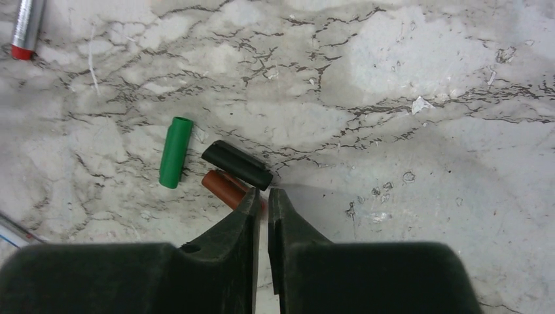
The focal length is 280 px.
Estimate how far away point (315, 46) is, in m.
0.148
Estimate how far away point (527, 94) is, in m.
0.133
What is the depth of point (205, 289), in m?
0.052
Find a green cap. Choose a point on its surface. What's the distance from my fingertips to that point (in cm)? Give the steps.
Where the fingertips would meet: pixel (266, 194), depth: about 14.9 cm
Green cap: pixel (180, 129), depth: about 16.2 cm
Ahead = object depth - fingertip depth = 16.2 - 14.9 = 1.3 cm
Right of the fingertips: about -5.0 cm
Down from the fingertips: about -3.5 cm
Total distance = sqrt(ahead^2 + right^2 + down^2) = sqrt(1.3^2 + (-5.0)^2 + (-3.5)^2) = 6.2 cm
